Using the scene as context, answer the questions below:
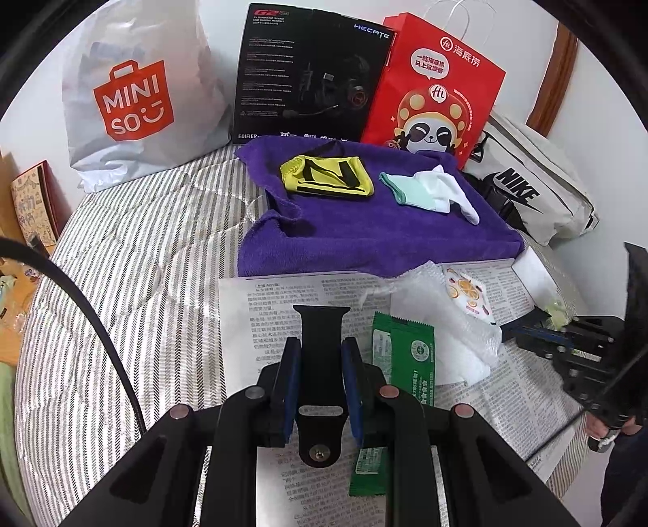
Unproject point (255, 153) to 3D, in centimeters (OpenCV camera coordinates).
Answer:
(-7.4, -14.5, 25.0)

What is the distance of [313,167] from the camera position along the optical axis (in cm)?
27.7

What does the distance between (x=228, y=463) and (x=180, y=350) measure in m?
0.12

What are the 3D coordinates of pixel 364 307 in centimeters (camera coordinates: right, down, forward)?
(3.4, 2.0, 18.9)

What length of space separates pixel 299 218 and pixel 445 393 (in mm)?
175

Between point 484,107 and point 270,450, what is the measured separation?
56.2cm

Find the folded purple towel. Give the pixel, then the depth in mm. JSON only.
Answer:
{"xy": [365, 239], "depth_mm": 188}

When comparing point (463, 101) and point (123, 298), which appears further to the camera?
point (463, 101)

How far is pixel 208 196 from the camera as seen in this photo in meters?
0.24

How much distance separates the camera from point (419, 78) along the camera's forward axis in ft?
0.88

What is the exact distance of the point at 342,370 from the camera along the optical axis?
4.25 inches

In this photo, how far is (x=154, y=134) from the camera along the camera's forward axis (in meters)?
0.20

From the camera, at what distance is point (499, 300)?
0.762 ft

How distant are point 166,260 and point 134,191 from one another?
142 millimetres

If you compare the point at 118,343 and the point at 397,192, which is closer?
the point at 118,343

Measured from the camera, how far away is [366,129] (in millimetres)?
344

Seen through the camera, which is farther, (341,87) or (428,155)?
(428,155)

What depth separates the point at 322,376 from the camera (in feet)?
0.35
